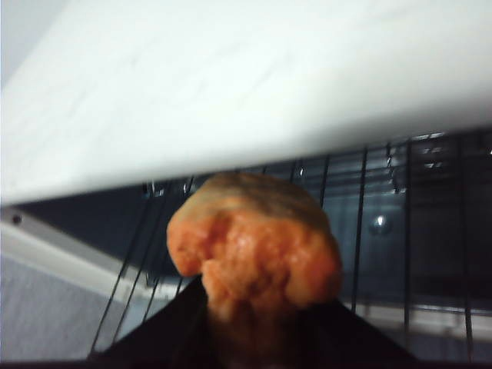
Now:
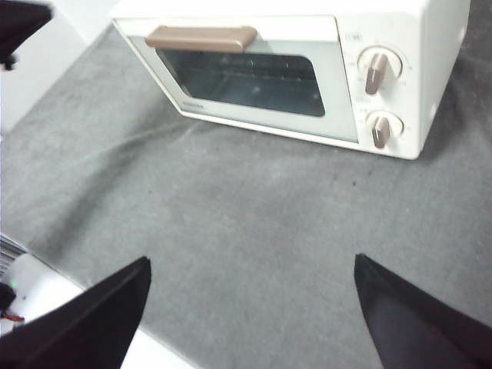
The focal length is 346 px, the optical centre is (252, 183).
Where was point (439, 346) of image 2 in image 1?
on the gripper
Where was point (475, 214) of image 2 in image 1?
out of view
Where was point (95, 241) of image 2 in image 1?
out of view
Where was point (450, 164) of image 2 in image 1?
out of view
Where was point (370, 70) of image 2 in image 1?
out of view
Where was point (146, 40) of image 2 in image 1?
out of view
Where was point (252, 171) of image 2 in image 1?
out of view
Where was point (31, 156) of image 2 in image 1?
out of view
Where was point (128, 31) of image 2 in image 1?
out of view
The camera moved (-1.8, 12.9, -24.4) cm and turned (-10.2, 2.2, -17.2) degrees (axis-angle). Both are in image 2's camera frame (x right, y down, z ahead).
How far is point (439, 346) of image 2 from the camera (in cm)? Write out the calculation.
Same point in image 1: it moves with the camera, so can't triangulate
Depth by eye ≈ 7.5 cm
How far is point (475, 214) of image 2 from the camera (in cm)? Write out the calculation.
Same point in image 1: out of view, so can't triangulate
Depth by eye ≈ 34.9 cm
